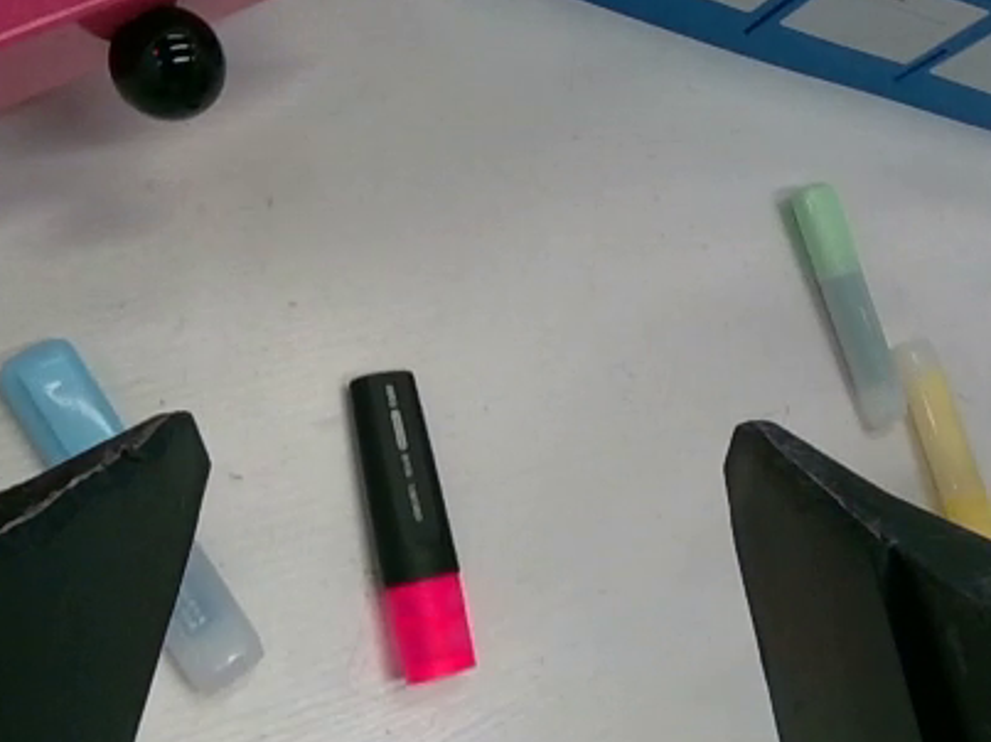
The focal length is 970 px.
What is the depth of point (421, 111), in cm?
38.7
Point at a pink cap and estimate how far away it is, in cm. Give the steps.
Pixel: (429, 622)
Opposite edges: (418, 580), (441, 676)
Size in the image = √((441 - 418)² + (676 - 580)²) = 99 px
True size ≈ 3.2 cm
Depth = focal length × true size / size in the image = 970 × 3.2 / 99 = 31.4 cm
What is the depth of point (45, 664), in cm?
10.0
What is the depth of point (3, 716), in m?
0.092
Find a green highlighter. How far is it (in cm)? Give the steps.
Pixel: (817, 205)
Opposite edges: (810, 188), (889, 426)
Size in the image = √((889 - 810)² + (426 - 188)²) = 251 px
True size ≈ 11.9 cm
Depth = focal length × true size / size in the image = 970 × 11.9 / 251 = 46.0 cm
